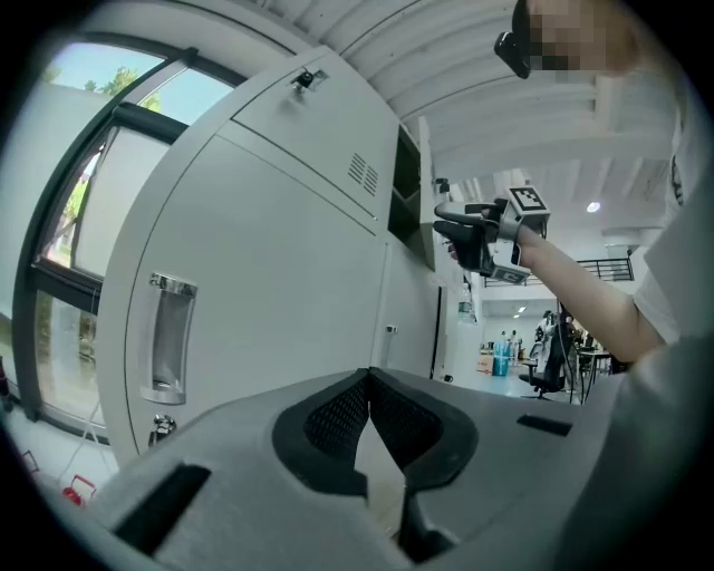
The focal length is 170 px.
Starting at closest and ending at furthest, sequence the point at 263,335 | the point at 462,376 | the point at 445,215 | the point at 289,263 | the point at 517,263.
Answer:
the point at 263,335 < the point at 289,263 < the point at 517,263 < the point at 445,215 < the point at 462,376

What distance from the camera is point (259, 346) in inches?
5.70

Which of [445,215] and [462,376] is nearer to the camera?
[445,215]

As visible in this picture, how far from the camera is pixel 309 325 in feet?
0.613

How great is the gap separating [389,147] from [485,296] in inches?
234.03

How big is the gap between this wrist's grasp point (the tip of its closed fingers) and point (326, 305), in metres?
0.112

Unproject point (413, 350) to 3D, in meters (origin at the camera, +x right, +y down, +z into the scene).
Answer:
(0.118, 0.147, 0.359)

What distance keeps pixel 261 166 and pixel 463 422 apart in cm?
25.4

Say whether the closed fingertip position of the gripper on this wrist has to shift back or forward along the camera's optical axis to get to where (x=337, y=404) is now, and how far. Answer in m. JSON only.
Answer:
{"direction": "back", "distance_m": 0.038}

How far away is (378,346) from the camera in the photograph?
27.0 cm

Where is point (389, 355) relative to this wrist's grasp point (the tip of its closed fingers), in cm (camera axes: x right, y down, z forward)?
(4.4, 7.3, 18.1)

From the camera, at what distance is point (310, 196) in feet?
0.629

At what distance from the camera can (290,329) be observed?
0.170m

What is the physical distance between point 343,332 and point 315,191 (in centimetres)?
19.1

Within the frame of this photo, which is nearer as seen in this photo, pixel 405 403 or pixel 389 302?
pixel 405 403

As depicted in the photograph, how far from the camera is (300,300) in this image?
0.592ft

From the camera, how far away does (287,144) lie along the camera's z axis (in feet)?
0.542

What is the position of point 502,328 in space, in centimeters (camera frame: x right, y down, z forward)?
(421.2, 127.2, 409.8)

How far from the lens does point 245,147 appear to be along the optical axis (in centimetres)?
13.0

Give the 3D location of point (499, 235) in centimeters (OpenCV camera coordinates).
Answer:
(21.3, -7.8, 21.3)

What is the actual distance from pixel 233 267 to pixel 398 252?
28.2 centimetres

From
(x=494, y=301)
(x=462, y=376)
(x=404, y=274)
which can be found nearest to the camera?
(x=404, y=274)

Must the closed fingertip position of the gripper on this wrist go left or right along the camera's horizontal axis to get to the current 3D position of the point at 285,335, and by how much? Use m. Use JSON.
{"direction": "left", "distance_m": 0.088}

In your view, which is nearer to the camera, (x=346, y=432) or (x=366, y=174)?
(x=346, y=432)

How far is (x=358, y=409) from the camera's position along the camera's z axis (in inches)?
3.39

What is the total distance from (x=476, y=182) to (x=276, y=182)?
16.875 feet

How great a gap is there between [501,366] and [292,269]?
4.808 metres
